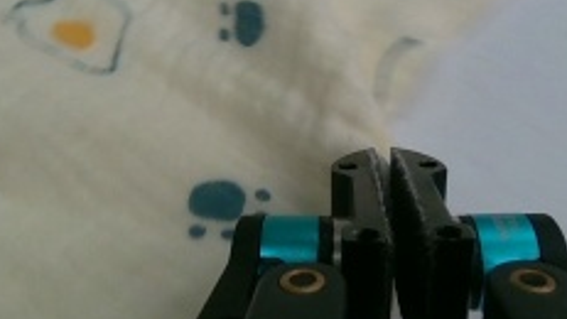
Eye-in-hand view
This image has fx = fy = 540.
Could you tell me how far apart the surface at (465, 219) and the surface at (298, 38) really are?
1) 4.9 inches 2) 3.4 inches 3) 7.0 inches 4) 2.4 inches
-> 4)
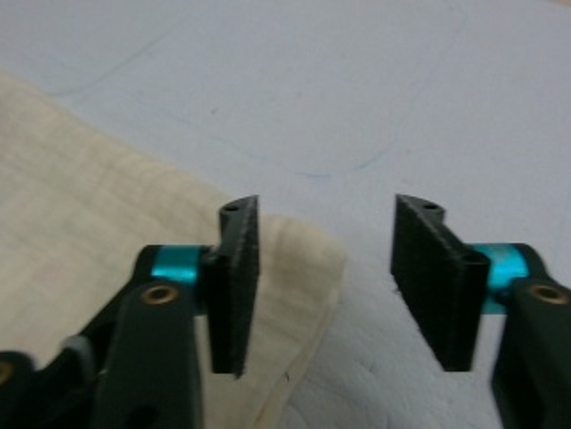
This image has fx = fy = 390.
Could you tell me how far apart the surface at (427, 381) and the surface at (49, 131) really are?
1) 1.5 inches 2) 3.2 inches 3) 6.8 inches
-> 3)
